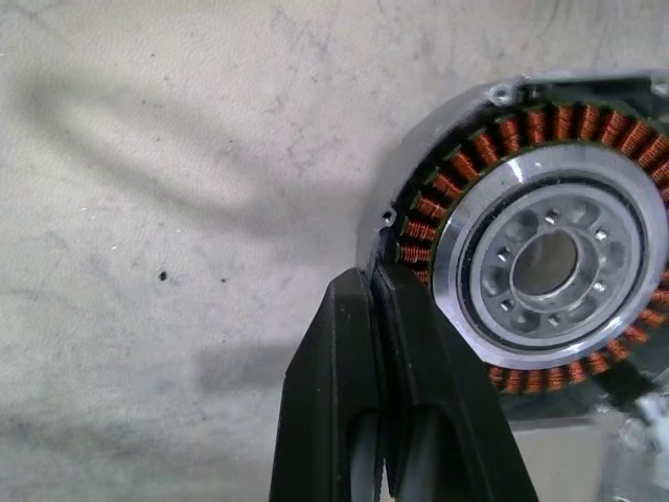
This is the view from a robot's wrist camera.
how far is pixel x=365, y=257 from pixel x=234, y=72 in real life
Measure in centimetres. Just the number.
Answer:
5.1
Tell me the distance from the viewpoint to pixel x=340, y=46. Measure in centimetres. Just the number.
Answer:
9.4
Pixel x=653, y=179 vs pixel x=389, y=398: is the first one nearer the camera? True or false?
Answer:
false
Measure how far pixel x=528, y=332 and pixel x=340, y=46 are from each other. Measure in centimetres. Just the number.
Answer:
8.6
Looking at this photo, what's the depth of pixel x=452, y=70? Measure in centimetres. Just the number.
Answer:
9.9
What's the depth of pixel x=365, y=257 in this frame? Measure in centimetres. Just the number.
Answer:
9.9
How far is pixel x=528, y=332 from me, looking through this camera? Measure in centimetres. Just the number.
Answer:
10.9
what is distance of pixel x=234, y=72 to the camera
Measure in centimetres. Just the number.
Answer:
8.9
